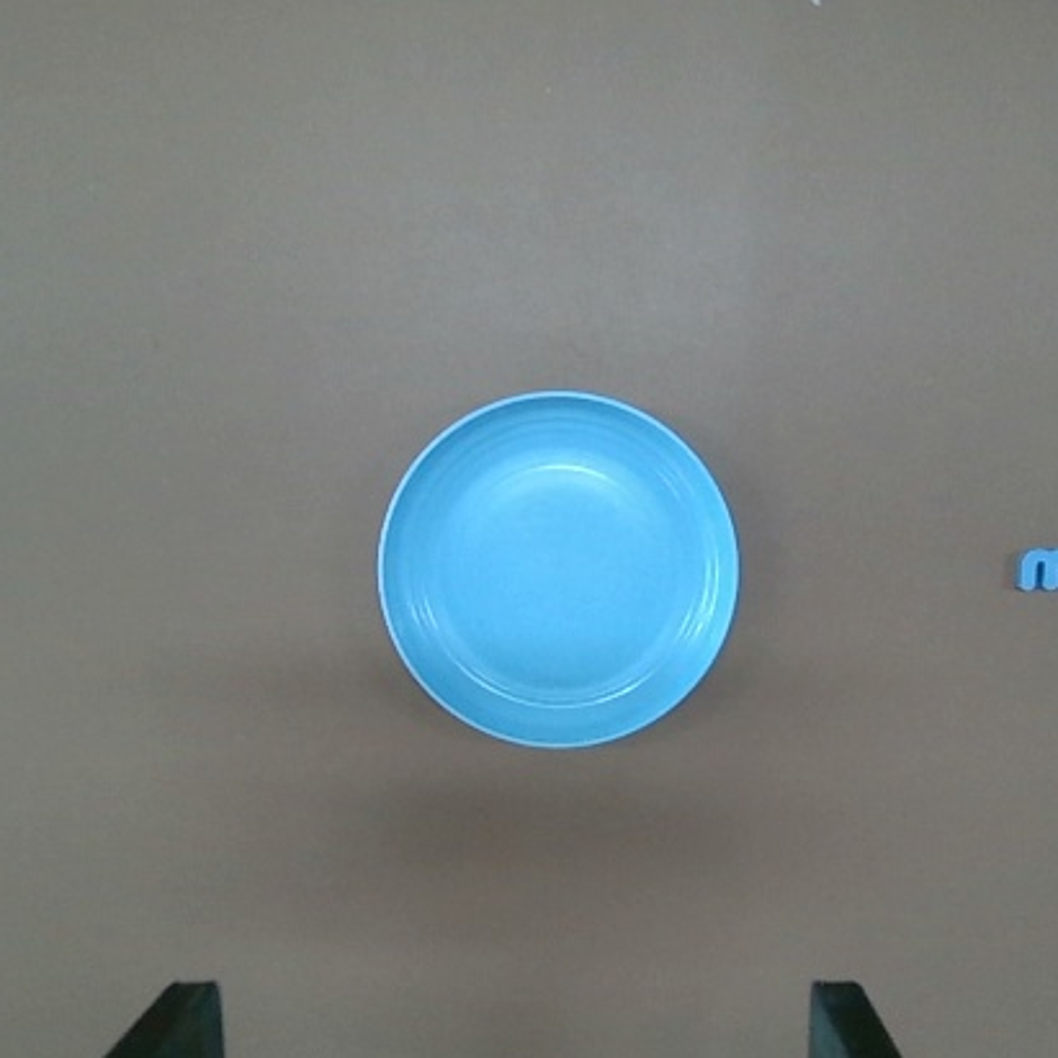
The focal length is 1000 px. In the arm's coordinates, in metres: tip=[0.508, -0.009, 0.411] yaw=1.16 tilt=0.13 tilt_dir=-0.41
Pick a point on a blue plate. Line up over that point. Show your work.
Blue plate: at (559, 562)
Going straight down, the gripper lands at: (562, 579)
Offset right in the image ≈ -0.001 m
Offset up in the image ≈ 0.009 m
Image right, in the arm's axes = (cos(yaw), sin(yaw)) = (cos(1.16), sin(1.16)) = (0.399, 0.917)
Image up, in the arm's axes = (-sin(yaw), cos(yaw)) = (-0.917, 0.399)
Move = offset right * image right + offset up * image up = -0.001 * (0.399, 0.917) + 0.009 * (-0.917, 0.399) = (-0.009, 0.003) m
Goal = tip + move = (0.508, -0.009) + (-0.009, 0.003) = (0.499, -0.006) m
Distance to move = sqrt((-0.009)^2 + 0.003^2) = 0.009 m
Lined up already (within 0.02 m)? 0.009 < 0.02, so yes
